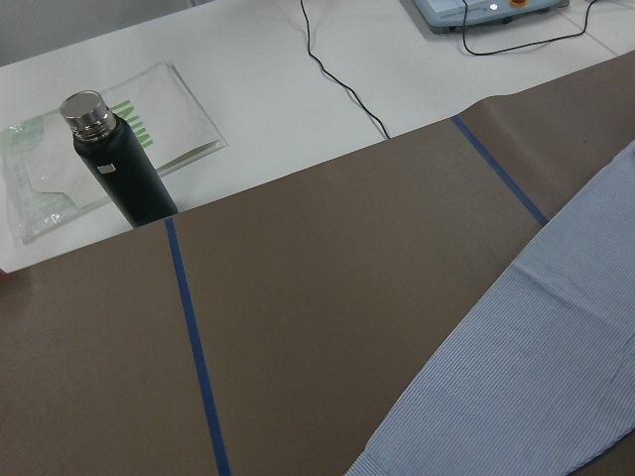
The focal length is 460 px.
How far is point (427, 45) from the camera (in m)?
0.894
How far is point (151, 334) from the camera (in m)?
0.490
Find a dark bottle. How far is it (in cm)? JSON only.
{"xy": [106, 144], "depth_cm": 56.8}
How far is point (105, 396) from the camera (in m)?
0.458
